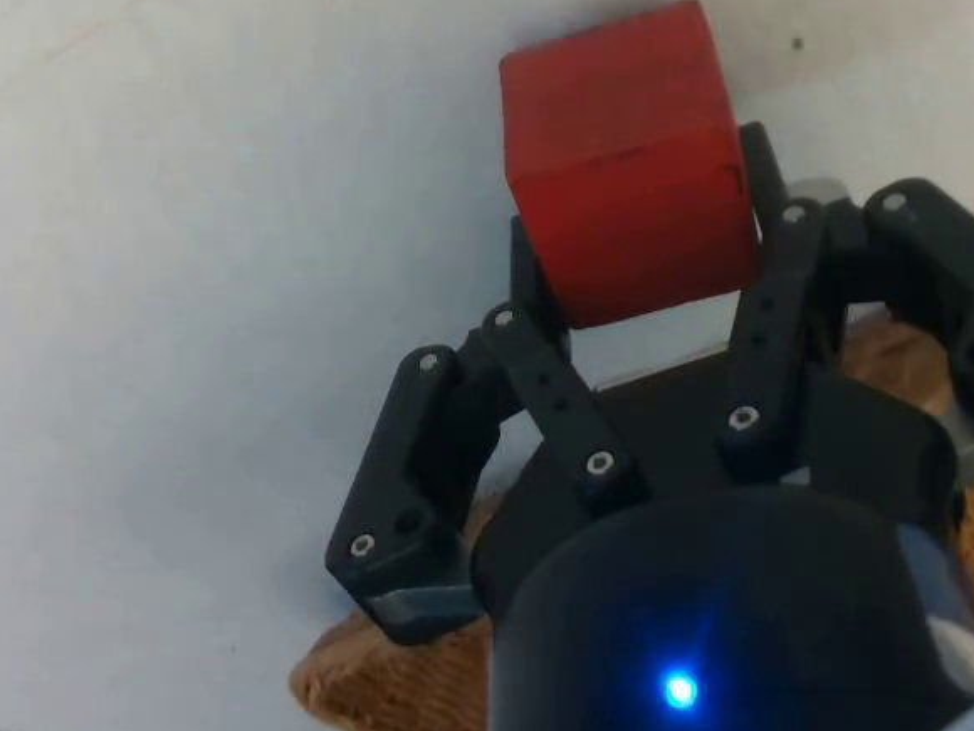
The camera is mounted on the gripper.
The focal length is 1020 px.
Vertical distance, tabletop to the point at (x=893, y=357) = 24 millimetres
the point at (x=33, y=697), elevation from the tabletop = 0 millimetres
